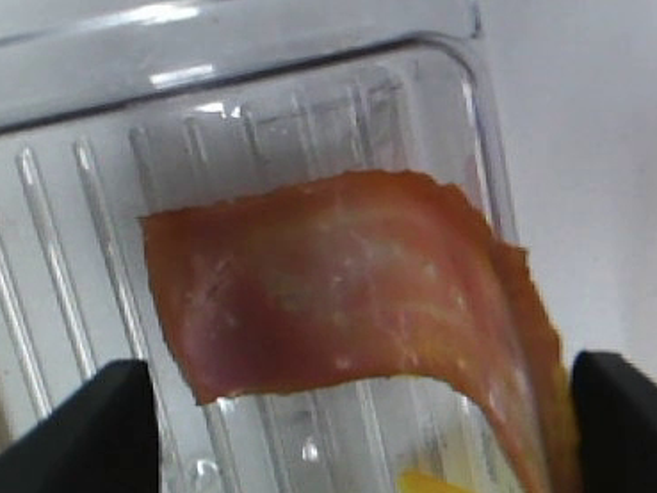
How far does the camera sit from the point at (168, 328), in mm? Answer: About 174 mm
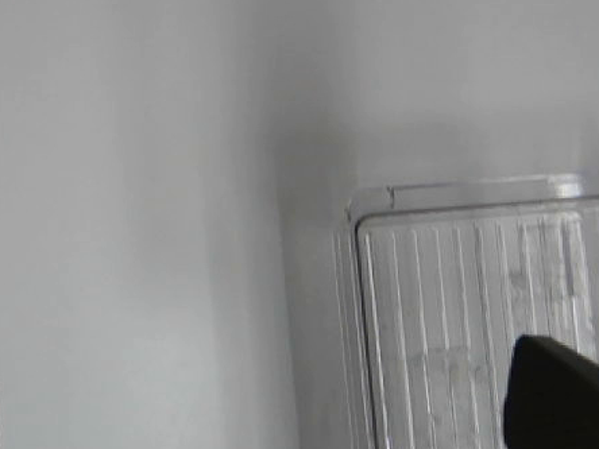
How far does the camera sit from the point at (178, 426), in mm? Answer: About 333 mm
